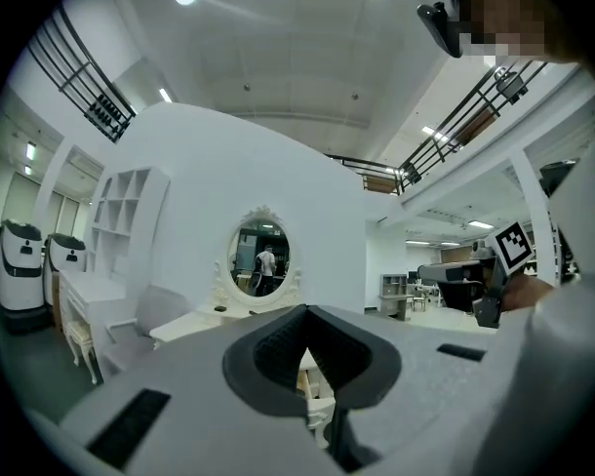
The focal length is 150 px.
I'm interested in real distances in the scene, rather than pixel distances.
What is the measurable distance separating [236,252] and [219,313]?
440 millimetres

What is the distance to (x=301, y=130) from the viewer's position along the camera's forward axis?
4682 mm

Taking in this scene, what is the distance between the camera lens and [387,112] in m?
3.213

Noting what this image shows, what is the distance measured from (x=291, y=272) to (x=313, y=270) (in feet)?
0.544

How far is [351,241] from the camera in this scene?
1.118 metres

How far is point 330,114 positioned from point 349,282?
5345 mm

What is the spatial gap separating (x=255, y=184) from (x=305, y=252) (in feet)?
2.249

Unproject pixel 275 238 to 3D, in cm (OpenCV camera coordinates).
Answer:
(-16.4, 0.4, 109.1)

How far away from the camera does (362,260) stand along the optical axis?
109.9 cm

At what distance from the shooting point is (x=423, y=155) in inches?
96.66

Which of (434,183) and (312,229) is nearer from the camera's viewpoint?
(312,229)

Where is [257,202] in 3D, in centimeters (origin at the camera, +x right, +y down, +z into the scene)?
(-31.2, -28.0, 112.3)

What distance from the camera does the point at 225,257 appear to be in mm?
1007

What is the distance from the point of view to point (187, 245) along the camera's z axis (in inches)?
40.67

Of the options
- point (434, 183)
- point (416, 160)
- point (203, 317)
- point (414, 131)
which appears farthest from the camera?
point (414, 131)

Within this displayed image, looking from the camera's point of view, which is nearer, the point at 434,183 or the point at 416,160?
the point at 434,183

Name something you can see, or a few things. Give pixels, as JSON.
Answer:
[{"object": "oval mirror", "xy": [259, 263]}]

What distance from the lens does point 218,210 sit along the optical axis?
1097mm
